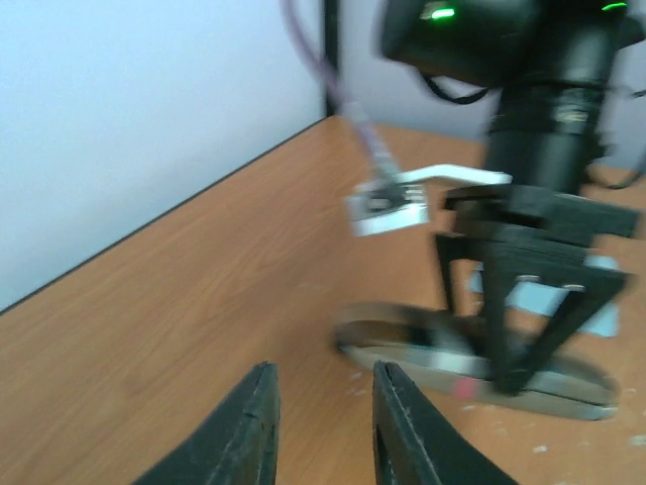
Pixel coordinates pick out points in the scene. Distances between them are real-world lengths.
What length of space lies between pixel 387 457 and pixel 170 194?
61.5 centimetres

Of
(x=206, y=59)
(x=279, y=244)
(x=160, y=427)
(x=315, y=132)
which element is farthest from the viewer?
(x=315, y=132)

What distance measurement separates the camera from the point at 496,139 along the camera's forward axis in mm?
215

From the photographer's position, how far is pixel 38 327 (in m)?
0.404

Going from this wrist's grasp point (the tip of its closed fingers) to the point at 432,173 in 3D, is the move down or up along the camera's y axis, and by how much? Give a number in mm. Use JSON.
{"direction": "up", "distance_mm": 71}

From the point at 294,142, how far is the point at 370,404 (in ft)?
1.842

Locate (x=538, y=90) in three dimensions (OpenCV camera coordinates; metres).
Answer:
(0.111, -0.078, 0.198)

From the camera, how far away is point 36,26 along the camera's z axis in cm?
40.6

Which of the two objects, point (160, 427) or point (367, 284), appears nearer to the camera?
point (160, 427)

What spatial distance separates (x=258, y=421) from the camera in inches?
2.77

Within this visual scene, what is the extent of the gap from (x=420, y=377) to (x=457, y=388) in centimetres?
2.1

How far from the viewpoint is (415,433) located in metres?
0.062

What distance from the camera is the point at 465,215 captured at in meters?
0.218

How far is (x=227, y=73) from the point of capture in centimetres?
65.0

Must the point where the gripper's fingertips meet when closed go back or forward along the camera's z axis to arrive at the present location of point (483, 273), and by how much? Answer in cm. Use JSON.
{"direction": "forward", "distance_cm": 9.4}

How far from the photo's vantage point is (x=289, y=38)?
0.757m

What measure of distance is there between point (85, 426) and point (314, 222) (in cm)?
34.3

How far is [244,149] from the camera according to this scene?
74.6 centimetres

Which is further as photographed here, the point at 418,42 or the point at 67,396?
the point at 67,396

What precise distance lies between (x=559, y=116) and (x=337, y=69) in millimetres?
761

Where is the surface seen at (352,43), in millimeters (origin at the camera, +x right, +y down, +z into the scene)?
(71, -426, 838)

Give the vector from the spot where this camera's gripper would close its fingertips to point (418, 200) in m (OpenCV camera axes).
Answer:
(0.050, -0.057, 0.111)

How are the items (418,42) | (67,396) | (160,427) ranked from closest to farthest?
(418,42), (160,427), (67,396)

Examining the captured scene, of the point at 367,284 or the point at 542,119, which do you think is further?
the point at 367,284

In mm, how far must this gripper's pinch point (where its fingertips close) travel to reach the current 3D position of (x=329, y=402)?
256

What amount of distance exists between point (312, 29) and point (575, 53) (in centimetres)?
71.9

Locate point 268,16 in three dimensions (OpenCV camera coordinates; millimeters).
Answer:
(-89, -399, 690)
